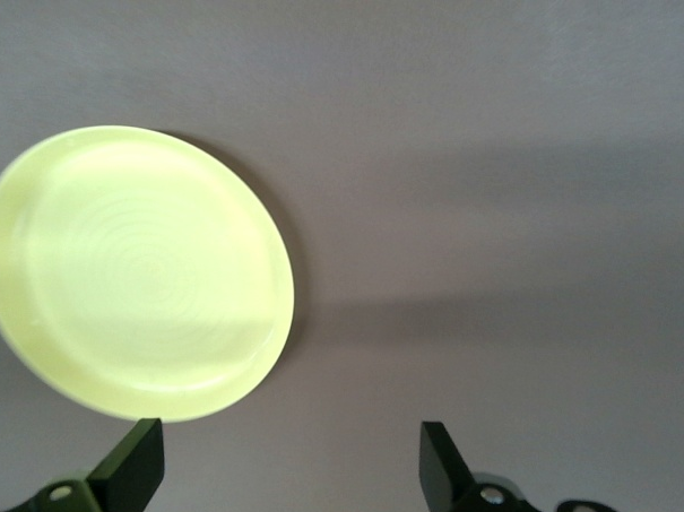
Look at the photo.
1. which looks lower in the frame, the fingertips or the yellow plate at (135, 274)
the fingertips
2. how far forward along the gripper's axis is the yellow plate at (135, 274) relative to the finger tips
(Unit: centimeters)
approx. 11.2 centimeters
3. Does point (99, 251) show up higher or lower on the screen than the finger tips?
higher
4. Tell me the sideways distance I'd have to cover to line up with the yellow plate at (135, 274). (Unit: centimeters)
left 10.5 centimeters
